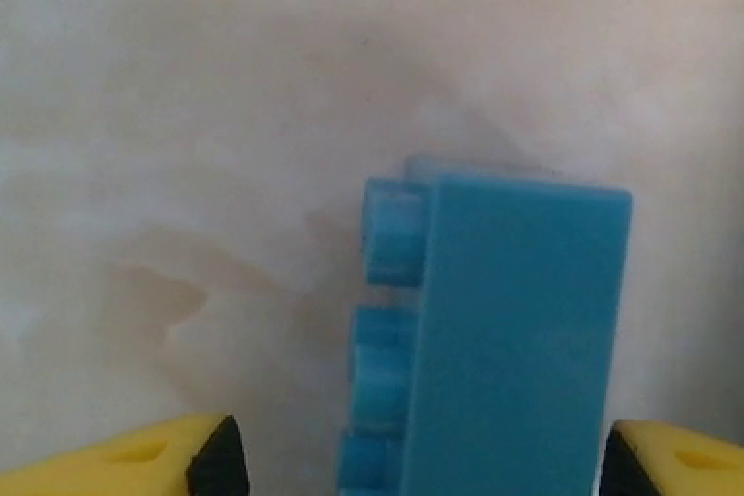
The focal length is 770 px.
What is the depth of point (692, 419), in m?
0.11
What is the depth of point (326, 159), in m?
0.10
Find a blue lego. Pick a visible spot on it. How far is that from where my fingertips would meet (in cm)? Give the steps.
Where the fingertips would meet: at (421, 455), depth ≈ 9.4 cm
Blue lego: at (496, 384), depth ≈ 7.4 cm
Forward = object depth - fingertip depth = 7.4 - 9.4 = -2.0 cm
Right of the fingertips ≈ 0.7 cm
Down from the fingertips ≈ -1.4 cm
Straight-line distance = √(forward² + right² + down²) = √((-2.0)² + 0.7² + (-1.4)²) = 2.5 cm
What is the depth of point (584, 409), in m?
0.07
